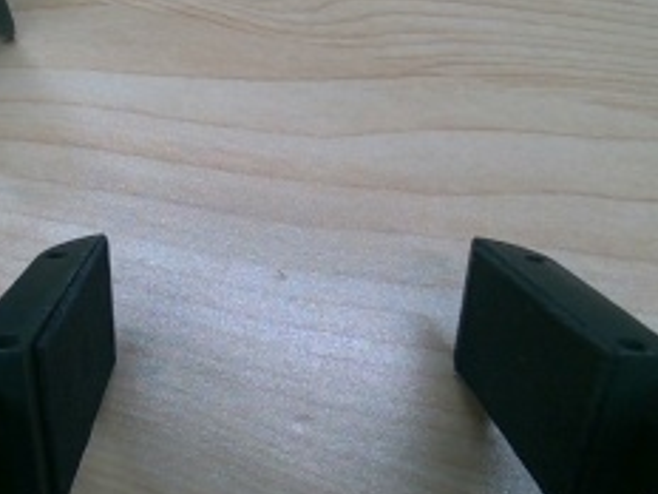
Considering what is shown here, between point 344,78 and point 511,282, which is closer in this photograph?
point 511,282

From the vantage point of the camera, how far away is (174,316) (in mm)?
109

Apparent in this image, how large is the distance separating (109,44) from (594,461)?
0.129m

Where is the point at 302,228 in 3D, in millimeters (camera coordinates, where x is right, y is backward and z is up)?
(-6, -121, 4)

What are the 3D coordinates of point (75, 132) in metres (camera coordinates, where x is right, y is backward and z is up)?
(-0.055, -0.127, 0.025)

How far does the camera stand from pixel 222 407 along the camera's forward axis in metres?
0.102

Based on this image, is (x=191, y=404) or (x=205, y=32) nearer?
(x=191, y=404)

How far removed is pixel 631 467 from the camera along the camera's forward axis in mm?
71

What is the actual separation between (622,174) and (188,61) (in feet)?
0.317

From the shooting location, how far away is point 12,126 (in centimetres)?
12.6

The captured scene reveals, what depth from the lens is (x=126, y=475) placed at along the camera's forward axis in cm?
9.4

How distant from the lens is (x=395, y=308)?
115mm

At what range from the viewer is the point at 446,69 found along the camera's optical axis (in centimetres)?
14.7

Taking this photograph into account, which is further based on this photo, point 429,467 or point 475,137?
point 475,137

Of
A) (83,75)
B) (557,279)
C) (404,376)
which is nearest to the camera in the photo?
(557,279)

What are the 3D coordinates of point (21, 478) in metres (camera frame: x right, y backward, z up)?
(-0.032, -0.061, -0.025)

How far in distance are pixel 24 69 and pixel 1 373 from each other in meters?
0.101

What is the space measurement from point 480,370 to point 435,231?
0.131ft

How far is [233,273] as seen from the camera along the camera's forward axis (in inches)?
4.51

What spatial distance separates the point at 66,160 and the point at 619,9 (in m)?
0.138

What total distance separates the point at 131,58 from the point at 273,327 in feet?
0.245

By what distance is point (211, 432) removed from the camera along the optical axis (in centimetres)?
9.9

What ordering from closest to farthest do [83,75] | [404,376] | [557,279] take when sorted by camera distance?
[557,279]
[404,376]
[83,75]
